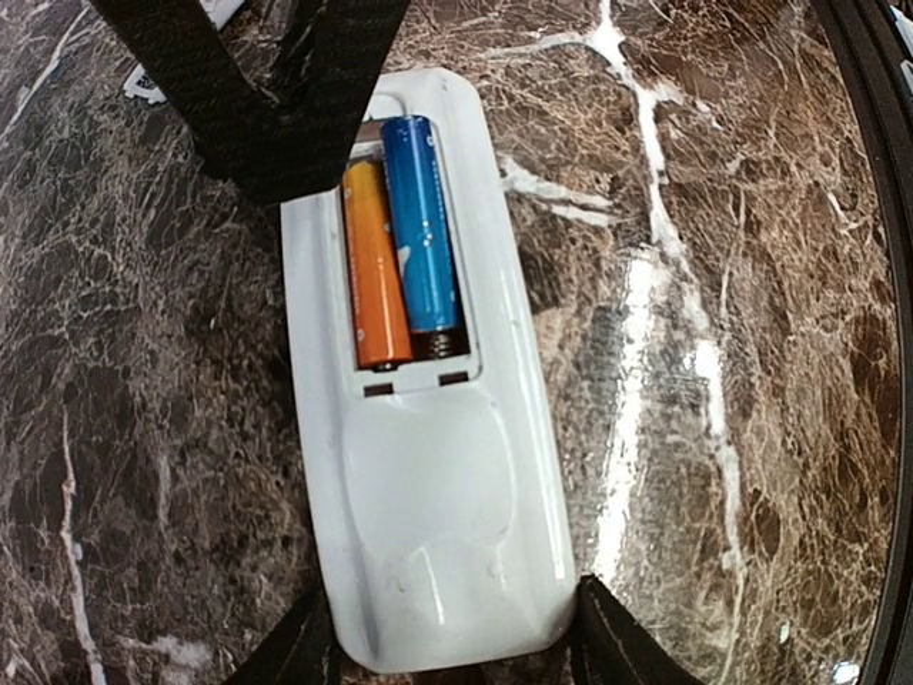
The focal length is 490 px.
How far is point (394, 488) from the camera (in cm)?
8.3
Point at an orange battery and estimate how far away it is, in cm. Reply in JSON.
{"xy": [381, 328], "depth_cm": 9.0}
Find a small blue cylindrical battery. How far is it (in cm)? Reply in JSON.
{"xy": [414, 174], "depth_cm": 9.2}
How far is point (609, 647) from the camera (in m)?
0.068
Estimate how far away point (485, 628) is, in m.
0.079
